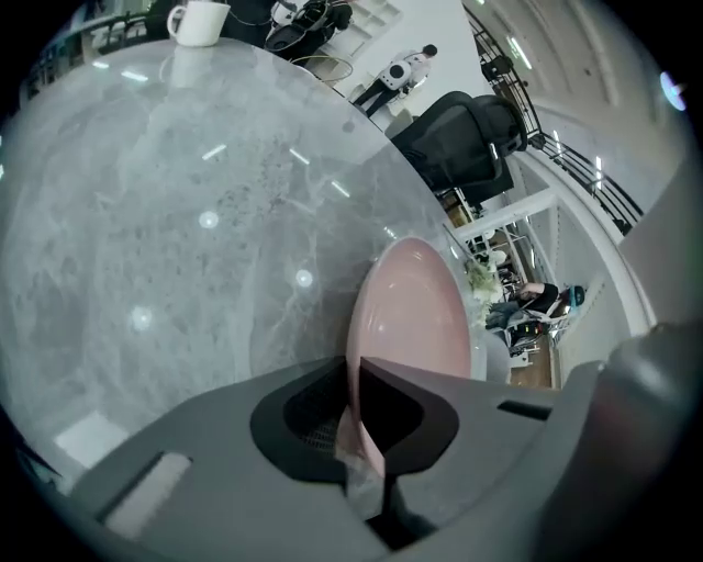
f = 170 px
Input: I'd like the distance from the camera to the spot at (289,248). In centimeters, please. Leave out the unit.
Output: 11.8
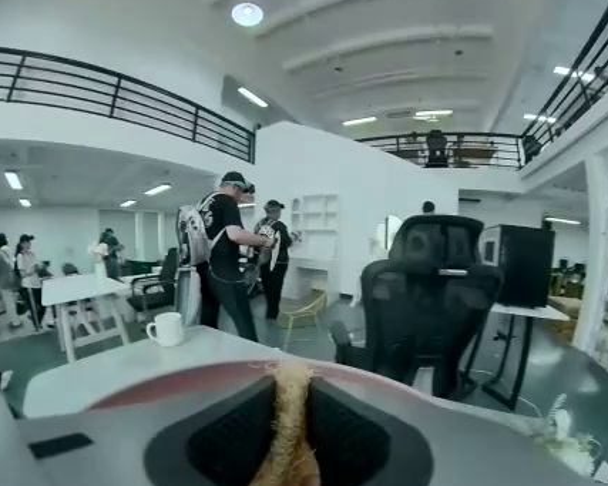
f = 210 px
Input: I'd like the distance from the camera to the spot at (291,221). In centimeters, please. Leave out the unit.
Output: 398.4
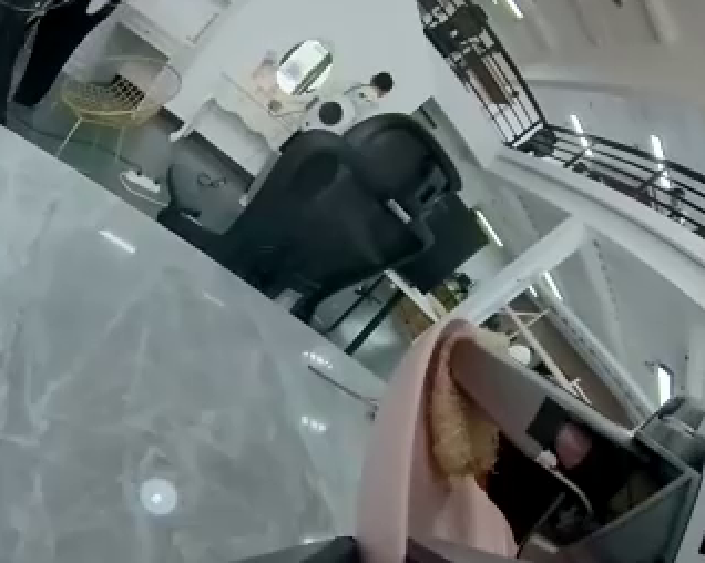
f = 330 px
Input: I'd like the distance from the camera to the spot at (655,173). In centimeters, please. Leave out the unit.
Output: 294.1
